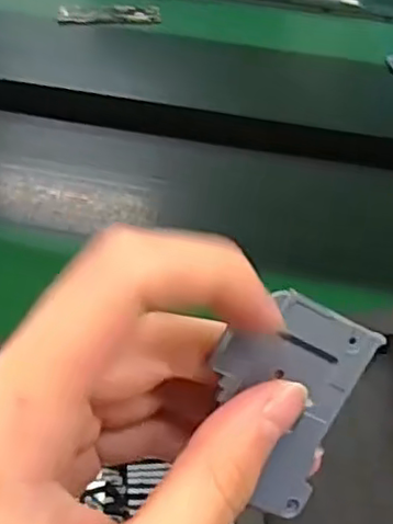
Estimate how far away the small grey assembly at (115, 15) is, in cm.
87.3
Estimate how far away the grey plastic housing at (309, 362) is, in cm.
15.9
